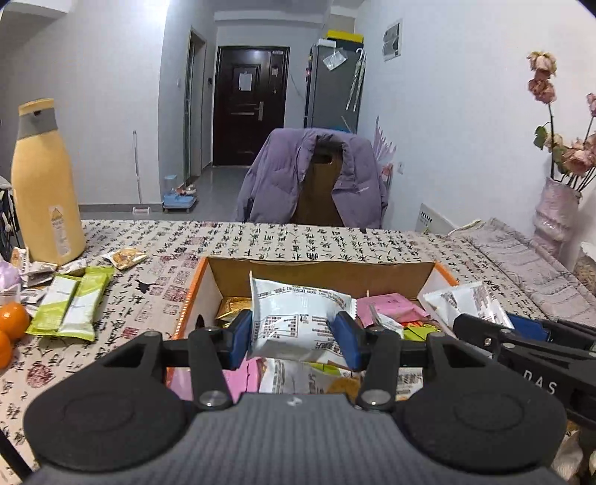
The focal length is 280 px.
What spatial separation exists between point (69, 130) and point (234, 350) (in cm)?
329.8

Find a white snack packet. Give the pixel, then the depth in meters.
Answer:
(298, 317), 0.152 meters

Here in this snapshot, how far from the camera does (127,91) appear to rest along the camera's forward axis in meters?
1.971

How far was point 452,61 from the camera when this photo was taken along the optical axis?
41.42 inches

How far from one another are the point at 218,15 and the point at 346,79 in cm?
262.3

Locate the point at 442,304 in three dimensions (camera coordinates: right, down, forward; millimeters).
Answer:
(114, 43, 191)

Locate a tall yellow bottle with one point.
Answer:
(45, 187)

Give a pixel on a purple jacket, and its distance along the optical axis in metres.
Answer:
[281, 168], 1.094 metres

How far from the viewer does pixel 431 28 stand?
1150 mm

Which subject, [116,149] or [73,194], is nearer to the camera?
[73,194]

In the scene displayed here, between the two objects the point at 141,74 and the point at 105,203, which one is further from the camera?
the point at 105,203

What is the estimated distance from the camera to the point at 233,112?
13.679 feet

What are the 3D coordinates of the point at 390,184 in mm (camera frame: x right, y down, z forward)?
(720, -491, 1997)

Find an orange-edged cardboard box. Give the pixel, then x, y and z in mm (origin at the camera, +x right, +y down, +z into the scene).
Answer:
(194,295), at (-105, 48, 274)

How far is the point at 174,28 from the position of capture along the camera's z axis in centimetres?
194.5

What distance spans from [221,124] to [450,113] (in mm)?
3932

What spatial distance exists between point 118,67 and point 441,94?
2719 millimetres

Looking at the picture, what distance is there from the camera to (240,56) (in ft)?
12.226

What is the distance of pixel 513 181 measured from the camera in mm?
790

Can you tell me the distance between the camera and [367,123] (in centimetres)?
249.2

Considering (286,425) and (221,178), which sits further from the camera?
(221,178)
